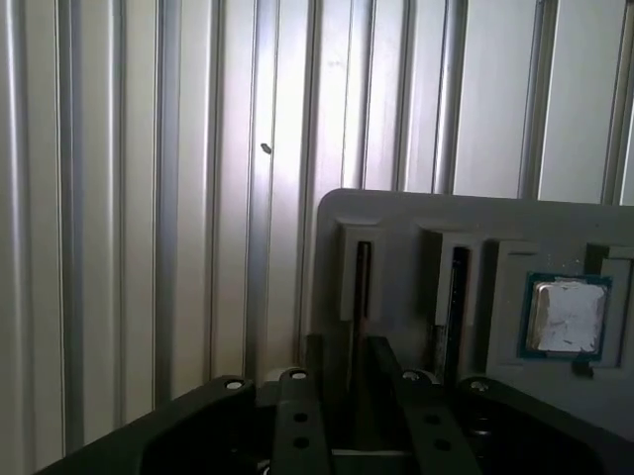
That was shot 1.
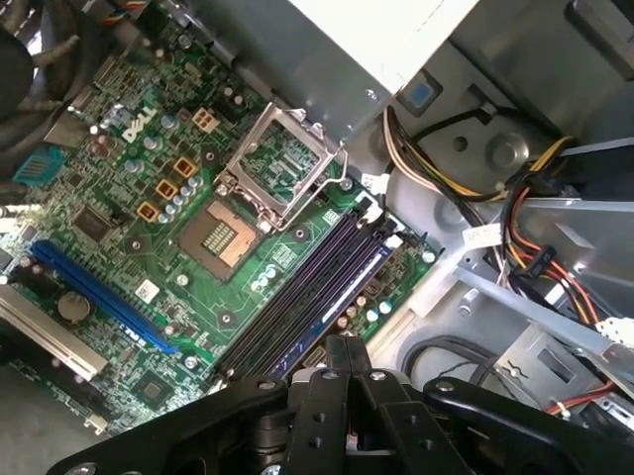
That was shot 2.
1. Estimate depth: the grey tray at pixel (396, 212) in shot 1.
16.4 cm
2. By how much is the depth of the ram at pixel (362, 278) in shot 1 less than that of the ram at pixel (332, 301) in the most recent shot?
10.2 cm
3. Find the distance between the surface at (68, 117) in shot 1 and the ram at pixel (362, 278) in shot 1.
13.8 cm
